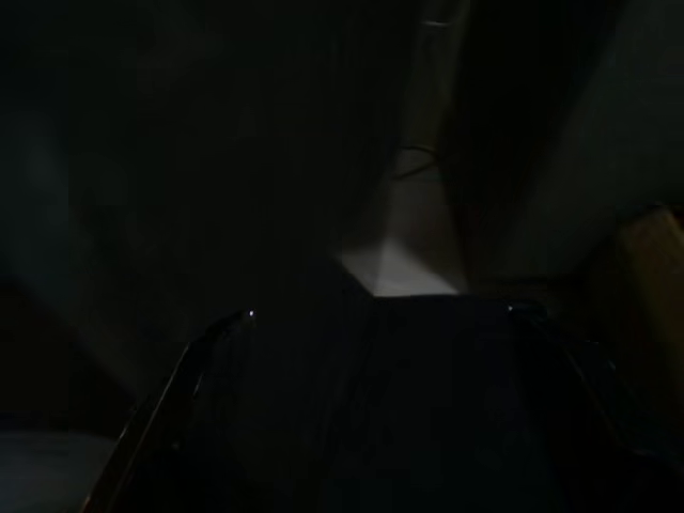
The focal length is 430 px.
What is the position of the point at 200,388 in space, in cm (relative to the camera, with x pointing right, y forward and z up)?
(-2.6, 7.9, -2.5)

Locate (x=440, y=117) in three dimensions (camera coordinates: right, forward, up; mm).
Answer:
(189, 845, 260)

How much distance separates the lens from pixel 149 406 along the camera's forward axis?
7.3cm

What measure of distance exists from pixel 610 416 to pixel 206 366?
0.07 meters

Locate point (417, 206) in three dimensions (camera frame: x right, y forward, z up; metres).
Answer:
(0.149, 0.882, 0.088)

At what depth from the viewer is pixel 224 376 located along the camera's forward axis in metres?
0.09

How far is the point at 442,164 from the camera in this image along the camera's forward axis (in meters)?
0.86

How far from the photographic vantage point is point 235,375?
0.10 metres

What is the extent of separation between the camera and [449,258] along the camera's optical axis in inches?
32.67

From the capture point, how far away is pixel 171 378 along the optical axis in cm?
8.1

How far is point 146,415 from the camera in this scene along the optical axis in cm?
7.2

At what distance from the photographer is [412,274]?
32.12 inches

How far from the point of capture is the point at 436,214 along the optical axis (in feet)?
2.88
